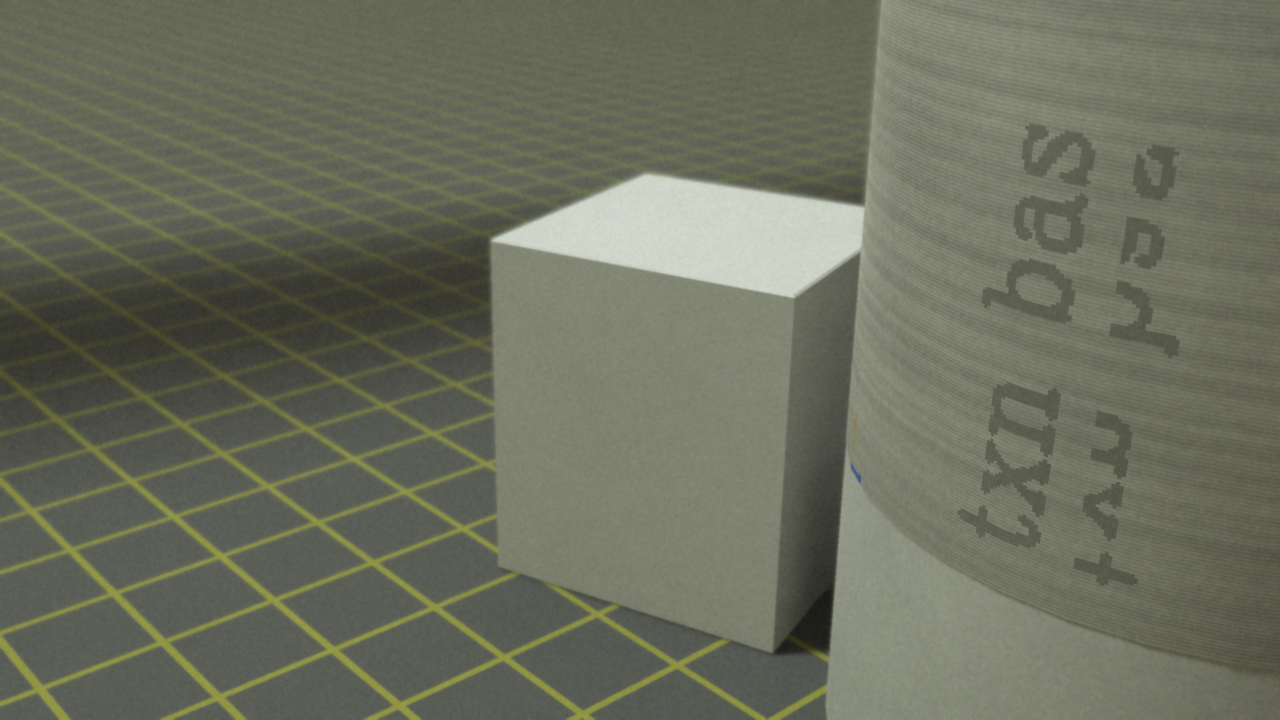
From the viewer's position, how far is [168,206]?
1.371 ft

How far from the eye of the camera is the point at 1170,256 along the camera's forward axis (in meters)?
0.12

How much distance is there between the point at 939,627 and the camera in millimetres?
149

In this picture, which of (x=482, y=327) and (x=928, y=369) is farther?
(x=482, y=327)

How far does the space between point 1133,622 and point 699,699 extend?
0.239 feet

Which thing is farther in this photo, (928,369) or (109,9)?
(109,9)

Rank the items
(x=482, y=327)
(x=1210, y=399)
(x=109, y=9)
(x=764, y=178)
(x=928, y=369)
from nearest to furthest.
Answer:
(x=1210, y=399) < (x=928, y=369) < (x=482, y=327) < (x=764, y=178) < (x=109, y=9)

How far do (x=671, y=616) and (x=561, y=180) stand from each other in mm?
269

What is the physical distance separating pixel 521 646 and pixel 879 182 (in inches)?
3.55

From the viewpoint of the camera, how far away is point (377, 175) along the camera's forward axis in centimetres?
45.8

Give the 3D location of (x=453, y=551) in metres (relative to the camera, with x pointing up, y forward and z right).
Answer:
(-0.032, 0.226, -0.031)

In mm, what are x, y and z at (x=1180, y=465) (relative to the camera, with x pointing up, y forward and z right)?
(-10, 125, 49)

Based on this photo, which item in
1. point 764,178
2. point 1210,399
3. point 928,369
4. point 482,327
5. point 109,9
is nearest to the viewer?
point 1210,399

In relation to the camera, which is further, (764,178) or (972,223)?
(764,178)

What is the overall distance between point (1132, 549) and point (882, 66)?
5.7cm

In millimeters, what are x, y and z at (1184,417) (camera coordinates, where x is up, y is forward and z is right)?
(-5, 123, 49)

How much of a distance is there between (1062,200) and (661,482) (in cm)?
8.9

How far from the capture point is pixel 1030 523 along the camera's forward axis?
136mm

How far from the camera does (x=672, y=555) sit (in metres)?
0.20

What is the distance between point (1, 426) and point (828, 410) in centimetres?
16.7

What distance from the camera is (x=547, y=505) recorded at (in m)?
0.21

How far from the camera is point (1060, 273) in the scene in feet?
0.41

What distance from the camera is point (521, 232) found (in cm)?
20.4
